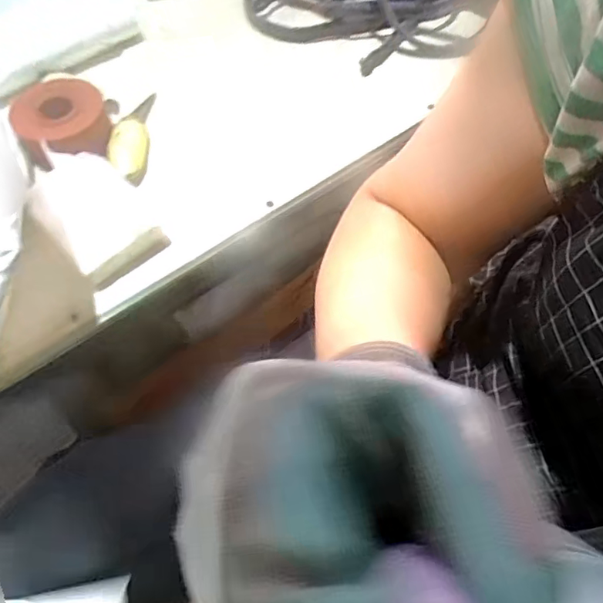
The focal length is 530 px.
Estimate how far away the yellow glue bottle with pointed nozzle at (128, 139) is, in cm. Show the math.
Edges: (149, 95), (138, 186)
True size ≈ 10.3 cm
Size in pixels = √((149 − 138)² + (186 − 95)²) = 92 px
Distance = focal length × true size / size in pixels = 530 × 10.3 / 92 = 59.3 cm
